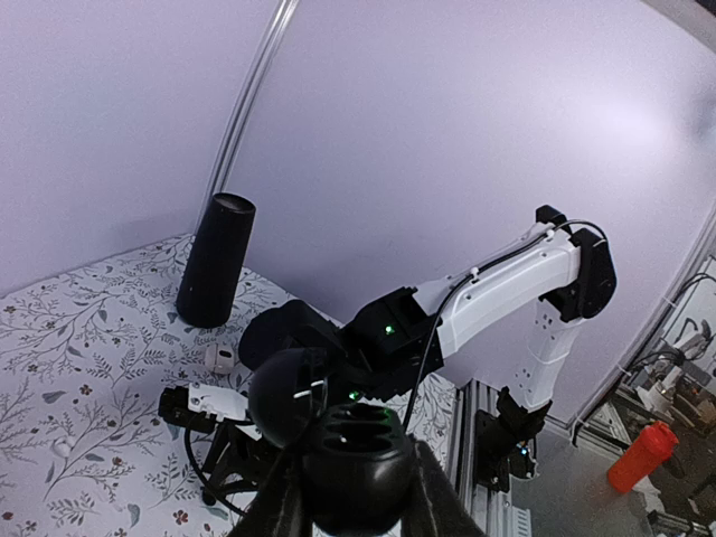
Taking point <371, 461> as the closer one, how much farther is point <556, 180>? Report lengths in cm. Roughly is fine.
58cm.
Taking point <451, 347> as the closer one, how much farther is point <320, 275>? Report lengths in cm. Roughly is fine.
50cm.
